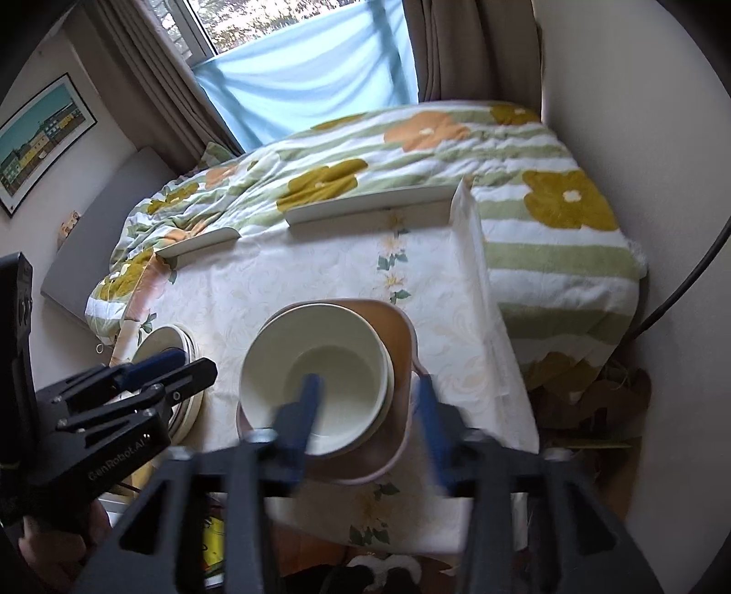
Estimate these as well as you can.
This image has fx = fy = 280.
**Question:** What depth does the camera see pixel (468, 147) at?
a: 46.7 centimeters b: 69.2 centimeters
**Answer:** b: 69.2 centimeters

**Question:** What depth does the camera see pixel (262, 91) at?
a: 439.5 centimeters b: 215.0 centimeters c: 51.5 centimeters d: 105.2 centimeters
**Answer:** d: 105.2 centimeters

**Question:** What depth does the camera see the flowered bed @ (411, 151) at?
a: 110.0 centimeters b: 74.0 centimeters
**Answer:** b: 74.0 centimeters

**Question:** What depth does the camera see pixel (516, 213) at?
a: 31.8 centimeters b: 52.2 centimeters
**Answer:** b: 52.2 centimeters

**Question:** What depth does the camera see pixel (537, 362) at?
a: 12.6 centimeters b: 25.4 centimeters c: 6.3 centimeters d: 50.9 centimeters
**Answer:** d: 50.9 centimeters

